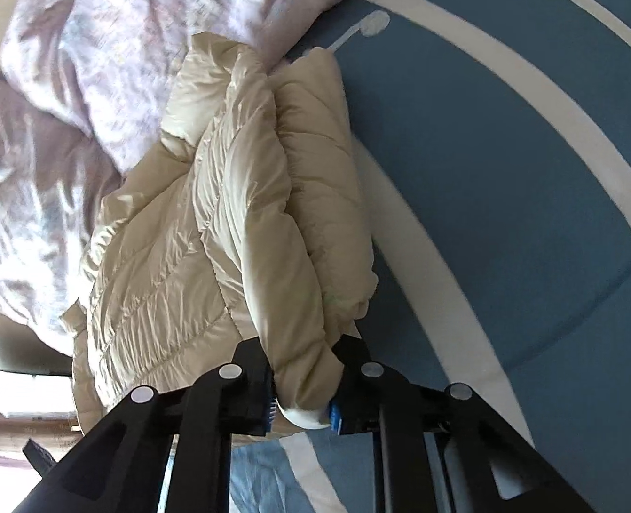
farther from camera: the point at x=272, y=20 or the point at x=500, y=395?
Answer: the point at x=272, y=20
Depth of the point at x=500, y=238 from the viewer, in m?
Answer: around 0.111 m
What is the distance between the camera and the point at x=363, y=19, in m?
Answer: around 0.165 m
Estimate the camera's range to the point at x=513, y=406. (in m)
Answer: around 0.097 m
